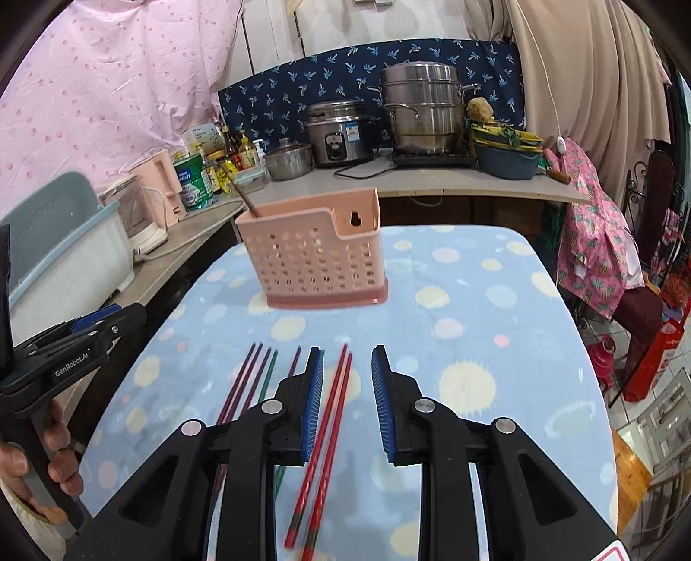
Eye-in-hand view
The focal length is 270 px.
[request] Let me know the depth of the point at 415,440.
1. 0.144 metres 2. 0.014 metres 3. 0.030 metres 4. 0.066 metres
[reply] 4
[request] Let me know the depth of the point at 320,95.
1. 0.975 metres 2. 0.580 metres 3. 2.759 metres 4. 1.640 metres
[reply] 1
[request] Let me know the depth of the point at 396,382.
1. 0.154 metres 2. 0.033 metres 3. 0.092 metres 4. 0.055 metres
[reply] 3
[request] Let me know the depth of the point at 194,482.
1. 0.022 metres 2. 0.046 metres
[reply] 2
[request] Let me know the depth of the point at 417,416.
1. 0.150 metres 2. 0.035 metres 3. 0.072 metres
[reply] 3
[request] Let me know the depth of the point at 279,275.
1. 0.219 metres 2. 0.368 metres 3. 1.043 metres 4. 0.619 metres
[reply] 2
